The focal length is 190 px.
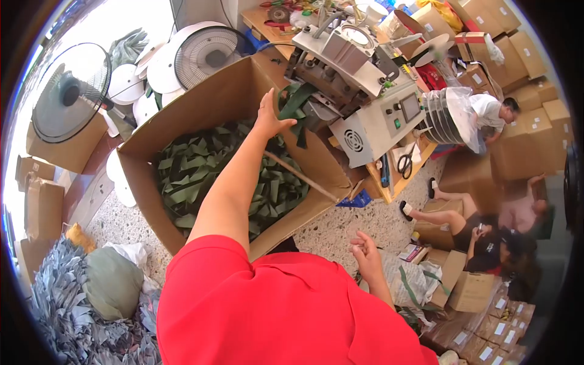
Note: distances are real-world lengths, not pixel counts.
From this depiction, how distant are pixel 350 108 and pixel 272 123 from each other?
0.20m

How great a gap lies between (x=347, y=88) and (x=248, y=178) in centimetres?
29.5

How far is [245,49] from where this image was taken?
83.4cm

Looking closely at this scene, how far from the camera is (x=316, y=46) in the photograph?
10.71 inches

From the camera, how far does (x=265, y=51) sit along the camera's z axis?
0.70 metres

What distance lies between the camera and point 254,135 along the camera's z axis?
16.38 inches

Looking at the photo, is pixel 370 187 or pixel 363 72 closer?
pixel 363 72

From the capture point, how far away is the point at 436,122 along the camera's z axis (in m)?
0.65

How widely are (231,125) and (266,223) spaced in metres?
0.61

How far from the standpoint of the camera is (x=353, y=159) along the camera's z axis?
1.909ft

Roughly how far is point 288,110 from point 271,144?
44.2 centimetres

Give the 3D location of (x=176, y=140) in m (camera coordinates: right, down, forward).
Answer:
(-0.524, -0.213, 0.713)

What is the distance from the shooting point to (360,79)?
293mm

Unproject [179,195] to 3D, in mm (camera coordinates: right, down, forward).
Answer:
(-411, 29, 600)

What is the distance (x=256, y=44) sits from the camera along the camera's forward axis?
0.74 metres

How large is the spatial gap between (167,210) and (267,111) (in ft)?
1.79

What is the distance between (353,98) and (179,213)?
67.5 cm

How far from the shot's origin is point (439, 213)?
135.7cm

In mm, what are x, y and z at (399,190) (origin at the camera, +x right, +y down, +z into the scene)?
(436, 11, 678)
